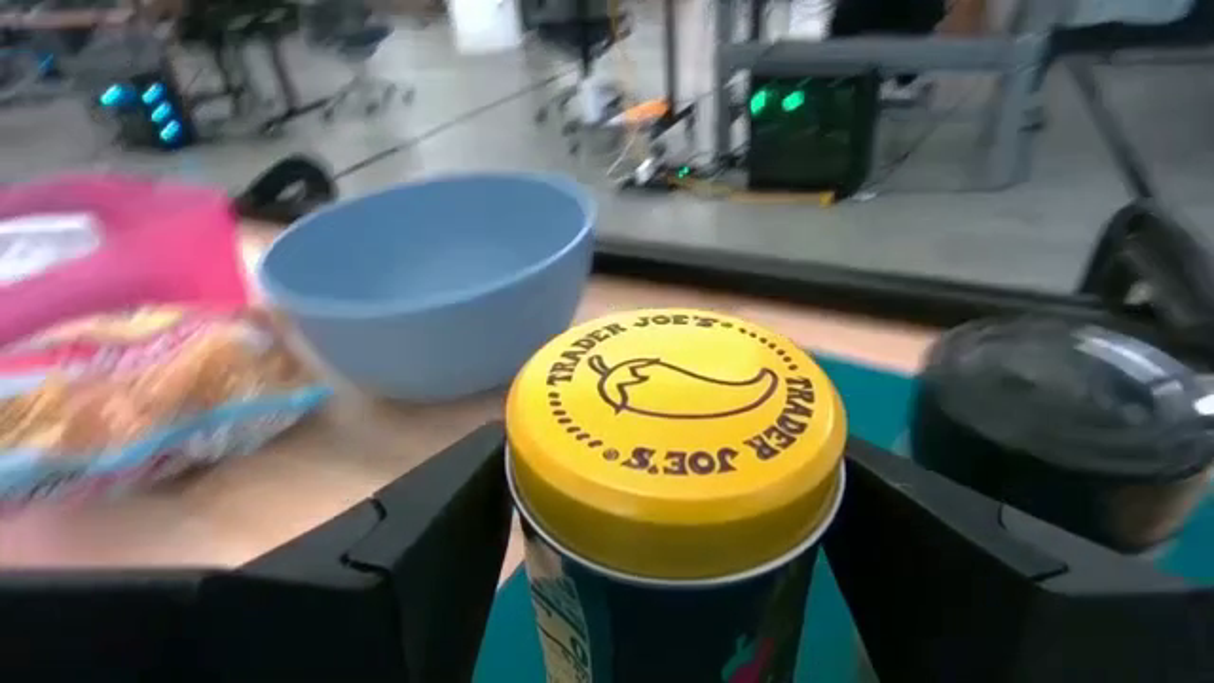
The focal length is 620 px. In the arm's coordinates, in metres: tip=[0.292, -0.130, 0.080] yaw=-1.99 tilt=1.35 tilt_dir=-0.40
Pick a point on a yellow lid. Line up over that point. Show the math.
Yellow lid: at (676, 420)
Where the gripper would land: (668, 449)
Error right in the image ≈ 0.001 m
Error up in the image ≈ -0.022 m (measured in the arm's xy plane; from this camera angle, the point appears above the landing spot)
Image right, in the arm's axes = (cos(yaw), sin(yaw)) = (cos(-1.99), sin(-1.99)) = (-0.407, -0.913)
Image up, in the arm's axes = (-sin(yaw), cos(yaw)) = (0.913, -0.407)
Move = error right * image right + error up * image up = 0.001 * (-0.407, -0.913) + (-0.022) * (0.913, -0.407) = (-0.020, 0.008) m
Goal = tip + move = (0.292, -0.130) + (-0.020, 0.008) = (0.272, -0.122) m
Distance to move = sqrt((-0.020)^2 + 0.008^2) = 0.022 m
Already lined up (within 0.02 m)? 0.022 >= 0.02, so no
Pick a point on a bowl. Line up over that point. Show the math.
Bowl: at (423, 277)
Where the gripper would land: (668, 449)
Error right in the image ≈ -0.122 m
Error up in the image ≈ 0.228 m
Image right, in the arm's axes = (cos(yaw), sin(yaw)) = (cos(-1.99), sin(-1.99)) = (-0.407, -0.913)
Image up, in the arm's axes = (-sin(yaw), cos(yaw)) = (0.913, -0.407)
Move = error right * image right + error up * image up = -0.122 * (-0.407, -0.913) + 0.228 * (0.913, -0.407) = (0.258, 0.019) m
Goal = tip + move = (0.292, -0.130) + (0.258, 0.019) = (0.550, -0.111) m
Distance to move = sqrt(0.258^2 + 0.019^2) = 0.259 m
Already lined up (within 0.02 m)? 0.259 >= 0.02, so no
